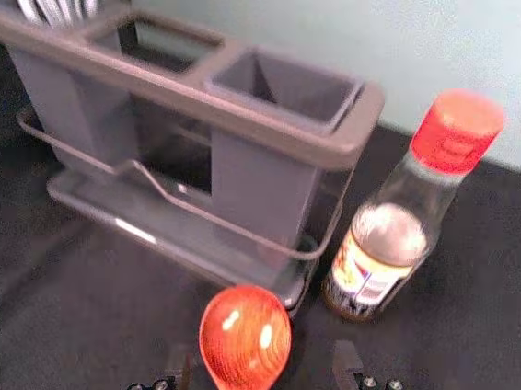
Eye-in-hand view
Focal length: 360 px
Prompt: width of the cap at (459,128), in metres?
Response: about 0.028 m

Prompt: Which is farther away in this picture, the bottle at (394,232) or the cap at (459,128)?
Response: the bottle

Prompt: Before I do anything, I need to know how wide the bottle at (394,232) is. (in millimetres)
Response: about 37 mm

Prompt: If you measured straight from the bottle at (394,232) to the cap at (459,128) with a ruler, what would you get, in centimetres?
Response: about 6.5 cm

